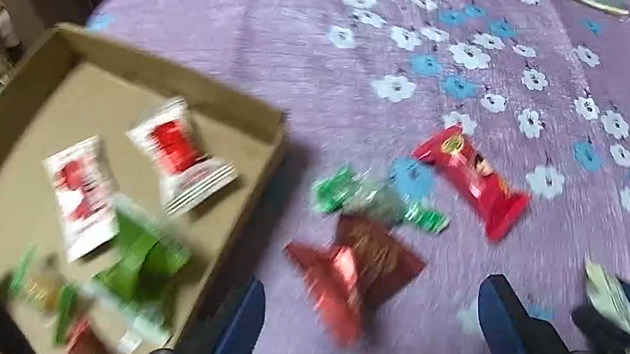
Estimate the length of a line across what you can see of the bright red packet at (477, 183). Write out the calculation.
Real span ≈ 7.0 cm
Edges: (433, 135), (515, 225)
Span in pixels = √((515 − 433)² + (225 − 135)²) = 122 px
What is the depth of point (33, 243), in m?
0.17
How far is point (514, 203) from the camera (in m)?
0.21
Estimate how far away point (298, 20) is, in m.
0.27
